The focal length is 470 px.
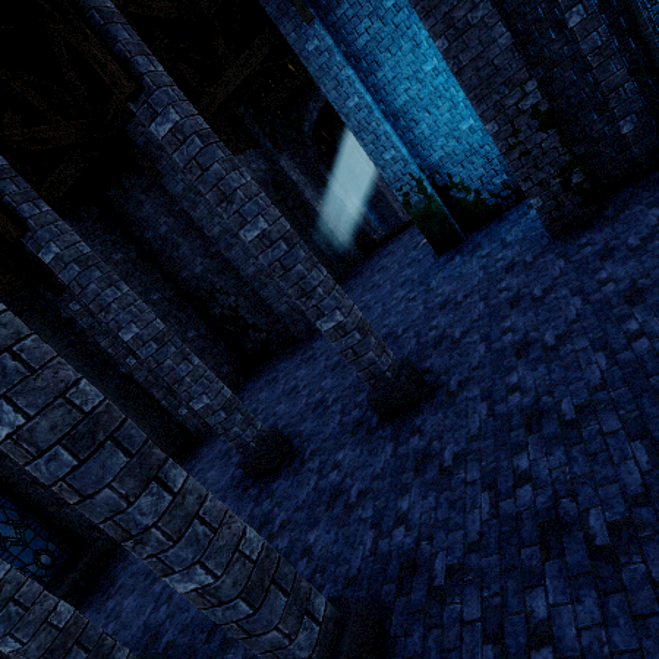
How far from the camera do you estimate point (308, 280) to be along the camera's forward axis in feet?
21.5

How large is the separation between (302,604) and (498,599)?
1.59m

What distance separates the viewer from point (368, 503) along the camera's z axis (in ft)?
19.4

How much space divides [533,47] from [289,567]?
8.46 metres

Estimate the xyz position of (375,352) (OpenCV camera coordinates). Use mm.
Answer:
(698, 343, 6868)

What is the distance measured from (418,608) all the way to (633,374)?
3129 mm

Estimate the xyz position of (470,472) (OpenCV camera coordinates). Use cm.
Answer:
(158, 159, 507)

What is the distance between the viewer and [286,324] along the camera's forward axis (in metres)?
15.0

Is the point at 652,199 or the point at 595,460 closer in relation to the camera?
the point at 595,460

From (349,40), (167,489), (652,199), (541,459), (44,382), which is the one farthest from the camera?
(349,40)

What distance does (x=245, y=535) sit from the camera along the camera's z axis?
3632 mm

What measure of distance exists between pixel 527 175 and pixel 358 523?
646 centimetres

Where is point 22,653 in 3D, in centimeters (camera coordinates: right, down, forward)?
(-307, 328, 492)

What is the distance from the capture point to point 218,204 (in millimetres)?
6339

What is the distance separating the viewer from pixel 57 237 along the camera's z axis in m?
7.50

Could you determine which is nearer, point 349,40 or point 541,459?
point 541,459

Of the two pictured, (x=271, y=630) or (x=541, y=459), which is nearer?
(x=271, y=630)

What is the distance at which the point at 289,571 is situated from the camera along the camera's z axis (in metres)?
3.78

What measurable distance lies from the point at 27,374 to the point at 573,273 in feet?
23.0

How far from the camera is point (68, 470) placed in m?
3.08

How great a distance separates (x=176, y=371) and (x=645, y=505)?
6.83 metres

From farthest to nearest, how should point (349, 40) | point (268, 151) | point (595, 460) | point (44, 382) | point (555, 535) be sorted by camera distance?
1. point (268, 151)
2. point (349, 40)
3. point (595, 460)
4. point (555, 535)
5. point (44, 382)

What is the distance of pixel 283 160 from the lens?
18697mm
